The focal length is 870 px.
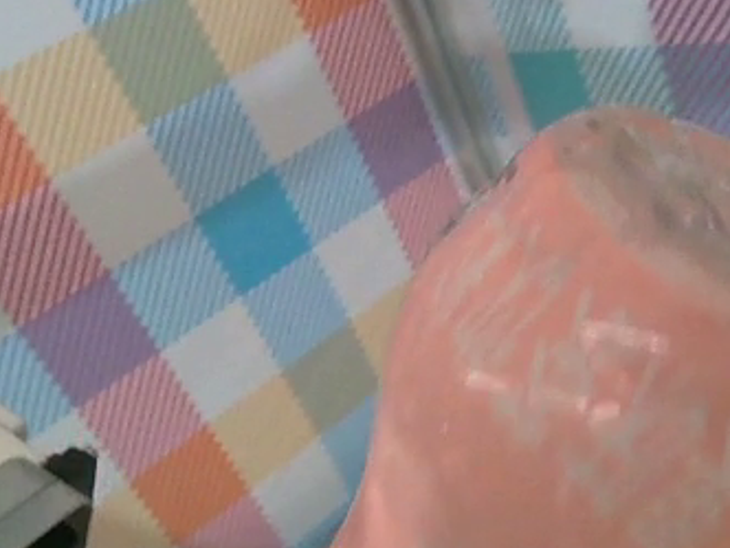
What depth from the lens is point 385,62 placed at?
0.842m

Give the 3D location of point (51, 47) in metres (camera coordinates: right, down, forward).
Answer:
(-0.242, -0.174, 0.685)

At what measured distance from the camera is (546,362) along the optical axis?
87mm

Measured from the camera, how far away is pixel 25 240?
27.43 inches

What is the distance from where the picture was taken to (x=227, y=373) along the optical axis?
811 millimetres

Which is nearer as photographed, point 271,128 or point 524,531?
point 524,531

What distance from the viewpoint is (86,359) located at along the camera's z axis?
0.737 metres

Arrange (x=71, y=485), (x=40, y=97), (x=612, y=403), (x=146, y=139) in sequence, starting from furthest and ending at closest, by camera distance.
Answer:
(x=146, y=139)
(x=40, y=97)
(x=71, y=485)
(x=612, y=403)

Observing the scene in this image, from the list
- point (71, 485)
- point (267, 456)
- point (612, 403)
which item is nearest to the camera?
point (612, 403)

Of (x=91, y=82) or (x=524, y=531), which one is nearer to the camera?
(x=524, y=531)

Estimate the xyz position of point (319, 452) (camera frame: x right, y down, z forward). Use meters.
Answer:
(-0.046, 0.183, 0.880)

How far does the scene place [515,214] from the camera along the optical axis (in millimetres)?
96

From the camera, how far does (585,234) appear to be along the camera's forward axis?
0.089m

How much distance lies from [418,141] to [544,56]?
168 mm

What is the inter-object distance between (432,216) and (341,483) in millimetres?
295

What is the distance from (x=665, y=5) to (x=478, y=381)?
60.7 cm

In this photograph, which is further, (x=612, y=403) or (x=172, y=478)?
(x=172, y=478)

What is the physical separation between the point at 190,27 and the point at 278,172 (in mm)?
146

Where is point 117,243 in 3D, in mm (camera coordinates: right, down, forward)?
(-208, -25, 736)

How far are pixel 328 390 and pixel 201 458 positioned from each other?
14.5cm

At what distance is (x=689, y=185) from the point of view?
0.328 ft

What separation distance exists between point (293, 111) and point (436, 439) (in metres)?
0.725

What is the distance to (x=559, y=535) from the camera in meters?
0.091
